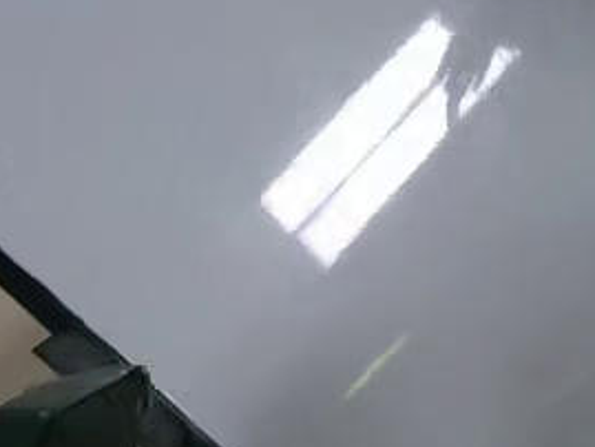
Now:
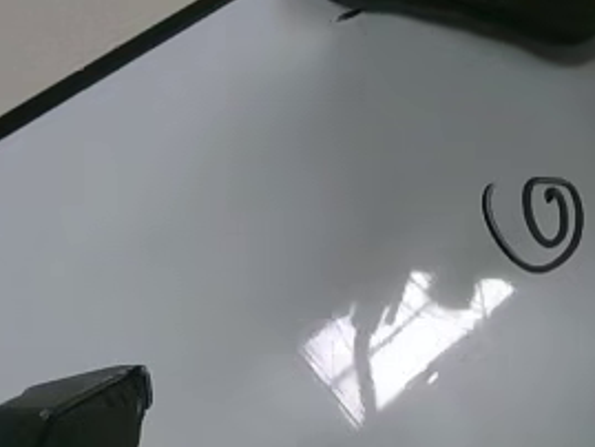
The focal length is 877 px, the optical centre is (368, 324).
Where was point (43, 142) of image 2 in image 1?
out of view
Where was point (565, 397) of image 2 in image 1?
[590, 84]
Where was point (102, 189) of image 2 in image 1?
out of view
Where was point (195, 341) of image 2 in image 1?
[236, 66]
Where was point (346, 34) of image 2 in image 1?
out of view
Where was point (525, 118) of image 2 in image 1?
out of view
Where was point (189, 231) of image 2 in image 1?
out of view
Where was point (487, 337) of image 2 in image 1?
[511, 36]
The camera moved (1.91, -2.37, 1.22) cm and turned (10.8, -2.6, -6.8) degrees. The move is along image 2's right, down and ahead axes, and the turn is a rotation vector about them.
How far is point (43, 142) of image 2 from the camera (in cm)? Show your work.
Match in image 1: out of view, so can't triangulate
Depth by eye ≈ 18.0 cm
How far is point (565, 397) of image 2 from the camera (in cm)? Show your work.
Match in image 1: (590, 84)
Lens distortion: small
Without the rotation = (590, 84) rotated by (-10.8, 2.6, 6.8) degrees = (642, 282)
Disparity in y = 282 − 397 = -115 px
Pixels from centre = 282 − 324 = -42 px
Depth = (focal length × move down − pixels from centre × move ahead) / disparity = (877 × (-2.37) − (-42) × 1.22) / (-115) = (-2078.49 − (-51.24)) / (-115) = -2027.25 / (-115) = 17.6 cm
